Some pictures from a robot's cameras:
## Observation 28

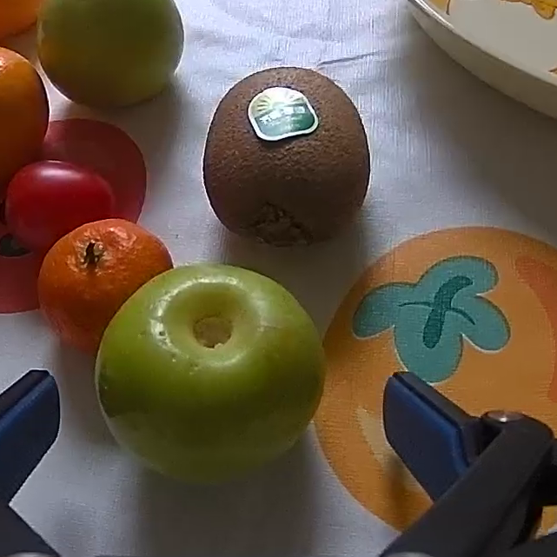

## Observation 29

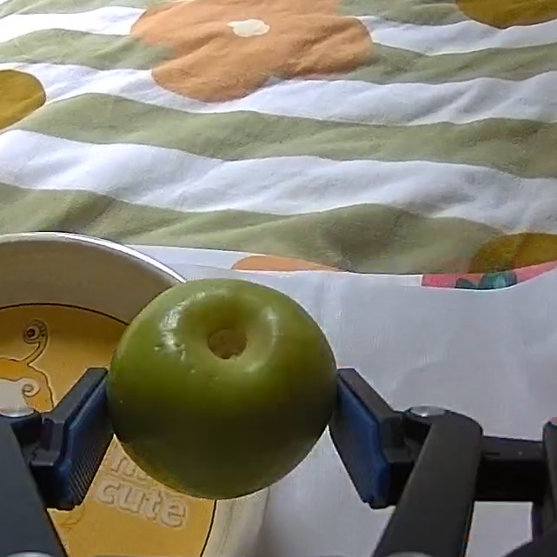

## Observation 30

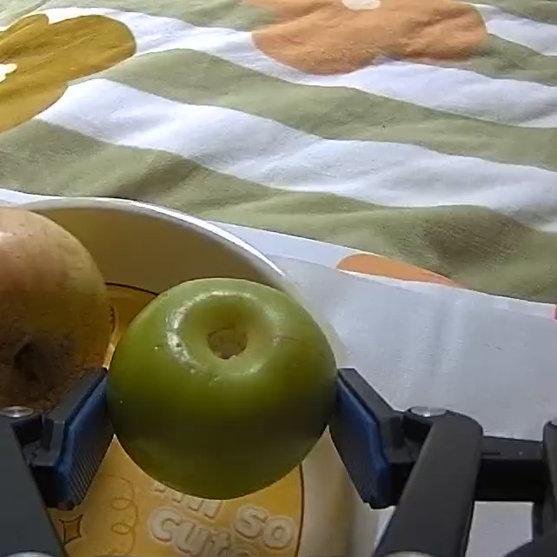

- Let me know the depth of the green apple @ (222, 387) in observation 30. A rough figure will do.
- About 115 mm from the camera.
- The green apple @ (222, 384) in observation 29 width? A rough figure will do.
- Just about 45 mm.
